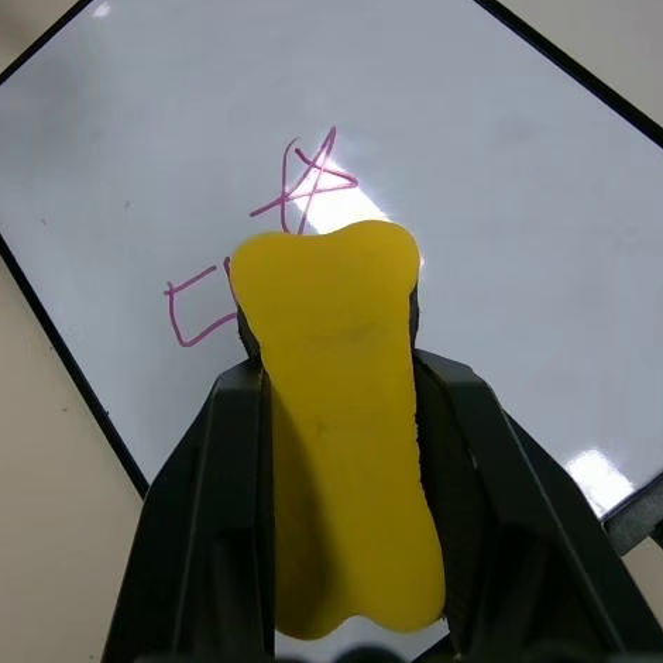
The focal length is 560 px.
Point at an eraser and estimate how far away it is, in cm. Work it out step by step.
Location: (342, 409)
Edges: (322, 234), (354, 615)
Size in pixels = √((354 - 322)² + (615 - 234)²) = 382 px
Real size ≈ 6.0 cm
Distance = focal length · real size / size in pixels = 560 · 6.0 / 382 = 8.8 cm
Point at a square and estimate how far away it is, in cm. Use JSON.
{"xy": [201, 308], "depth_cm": 18.9}
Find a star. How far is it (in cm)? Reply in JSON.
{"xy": [306, 184], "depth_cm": 18.8}
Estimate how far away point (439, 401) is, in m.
0.081
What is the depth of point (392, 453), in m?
0.083
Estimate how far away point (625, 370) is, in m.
0.152
